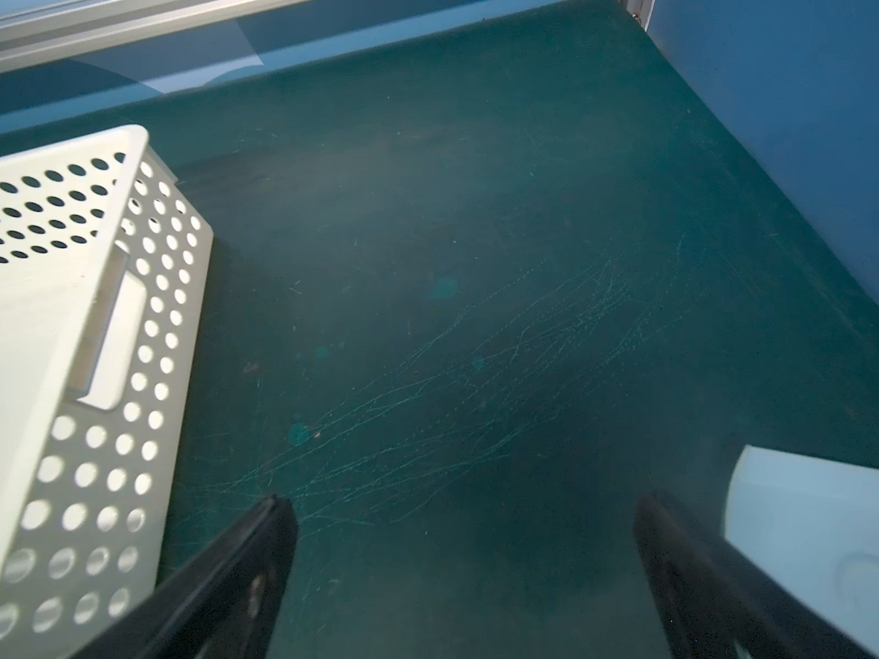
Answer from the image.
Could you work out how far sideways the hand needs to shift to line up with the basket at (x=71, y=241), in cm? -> Left 29.5 cm.
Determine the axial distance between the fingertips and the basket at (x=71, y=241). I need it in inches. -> Approximately 8.1 in.
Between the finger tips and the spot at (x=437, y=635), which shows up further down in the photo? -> The spot at (x=437, y=635).
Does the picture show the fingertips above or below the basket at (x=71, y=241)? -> Below.
